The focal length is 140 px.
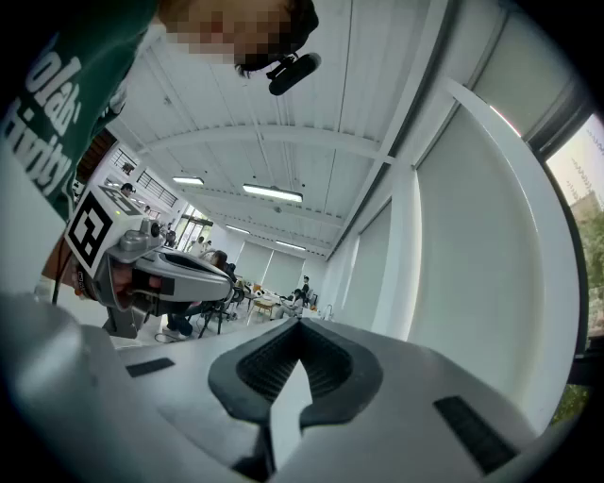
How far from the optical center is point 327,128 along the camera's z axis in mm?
1165

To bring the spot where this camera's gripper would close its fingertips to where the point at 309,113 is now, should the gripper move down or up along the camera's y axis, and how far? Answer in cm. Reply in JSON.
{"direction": "up", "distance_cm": 125.1}

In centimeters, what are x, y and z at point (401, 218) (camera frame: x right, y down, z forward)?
(74.5, -18.0, 92.7)

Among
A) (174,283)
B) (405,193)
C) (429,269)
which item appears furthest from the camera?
(405,193)

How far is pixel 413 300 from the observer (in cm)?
71.0

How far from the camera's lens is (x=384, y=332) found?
2.427 feet

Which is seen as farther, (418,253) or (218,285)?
(418,253)

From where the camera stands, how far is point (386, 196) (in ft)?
4.426

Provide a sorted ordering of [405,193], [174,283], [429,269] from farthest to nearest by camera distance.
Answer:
[405,193]
[429,269]
[174,283]

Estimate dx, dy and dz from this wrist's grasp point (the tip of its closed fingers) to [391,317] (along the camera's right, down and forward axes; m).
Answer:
(0.572, 0.420, 0.644)

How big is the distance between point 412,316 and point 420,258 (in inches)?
14.76

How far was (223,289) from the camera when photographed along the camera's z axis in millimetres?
153

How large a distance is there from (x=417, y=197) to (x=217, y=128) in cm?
224.3

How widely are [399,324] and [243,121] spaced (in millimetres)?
2297

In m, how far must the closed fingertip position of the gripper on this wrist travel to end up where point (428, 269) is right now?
0.945

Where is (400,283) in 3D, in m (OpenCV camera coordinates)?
(0.637, 0.264, 0.791)

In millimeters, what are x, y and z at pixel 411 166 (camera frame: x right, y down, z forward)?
(952, -657, 960)

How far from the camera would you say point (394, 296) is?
785 mm

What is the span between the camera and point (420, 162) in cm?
86.9

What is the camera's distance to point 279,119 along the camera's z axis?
116.3 centimetres

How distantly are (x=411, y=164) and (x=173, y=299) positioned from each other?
5.060ft

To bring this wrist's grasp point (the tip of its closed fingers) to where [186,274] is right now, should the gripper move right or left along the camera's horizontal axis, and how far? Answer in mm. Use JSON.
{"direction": "left", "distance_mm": 112}

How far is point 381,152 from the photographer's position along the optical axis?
108.5cm

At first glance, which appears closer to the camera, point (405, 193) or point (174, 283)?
point (174, 283)

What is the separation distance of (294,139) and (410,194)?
118.1 cm

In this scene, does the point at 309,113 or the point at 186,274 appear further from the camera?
the point at 309,113

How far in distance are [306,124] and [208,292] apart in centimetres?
160.9
